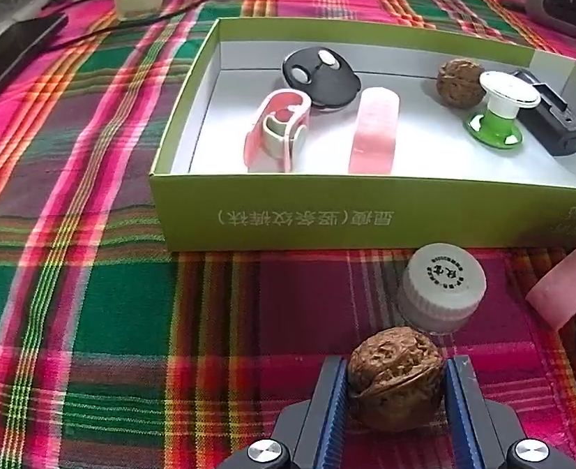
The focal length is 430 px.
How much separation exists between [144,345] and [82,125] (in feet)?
0.481

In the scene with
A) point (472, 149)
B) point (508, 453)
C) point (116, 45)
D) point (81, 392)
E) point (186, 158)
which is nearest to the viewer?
point (508, 453)

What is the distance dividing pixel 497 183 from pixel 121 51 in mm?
275

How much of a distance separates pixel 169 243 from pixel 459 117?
0.557 feet

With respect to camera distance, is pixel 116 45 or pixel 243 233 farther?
pixel 116 45

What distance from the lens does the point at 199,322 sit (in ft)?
0.459

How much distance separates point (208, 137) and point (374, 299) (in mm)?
114

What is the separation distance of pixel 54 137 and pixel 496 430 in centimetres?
24.4

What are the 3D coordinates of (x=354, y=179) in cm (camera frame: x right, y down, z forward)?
(2.0, -1.7, 13.0)

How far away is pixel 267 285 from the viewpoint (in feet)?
0.490

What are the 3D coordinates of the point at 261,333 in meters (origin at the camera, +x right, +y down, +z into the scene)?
(-0.009, 0.032, 0.137)

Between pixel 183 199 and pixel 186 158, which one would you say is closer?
pixel 183 199

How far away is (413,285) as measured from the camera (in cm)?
12.7

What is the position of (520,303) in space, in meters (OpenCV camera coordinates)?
(0.086, 0.026, 0.141)

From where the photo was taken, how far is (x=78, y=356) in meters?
0.131

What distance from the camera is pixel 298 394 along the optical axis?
0.123m

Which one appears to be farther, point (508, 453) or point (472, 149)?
point (472, 149)

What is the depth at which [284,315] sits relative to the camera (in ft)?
0.464

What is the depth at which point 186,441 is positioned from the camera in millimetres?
114

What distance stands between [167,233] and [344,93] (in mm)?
123

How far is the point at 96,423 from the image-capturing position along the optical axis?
11.6 centimetres

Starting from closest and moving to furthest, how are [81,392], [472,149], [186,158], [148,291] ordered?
[81,392] → [148,291] → [186,158] → [472,149]

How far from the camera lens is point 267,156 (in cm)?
18.4
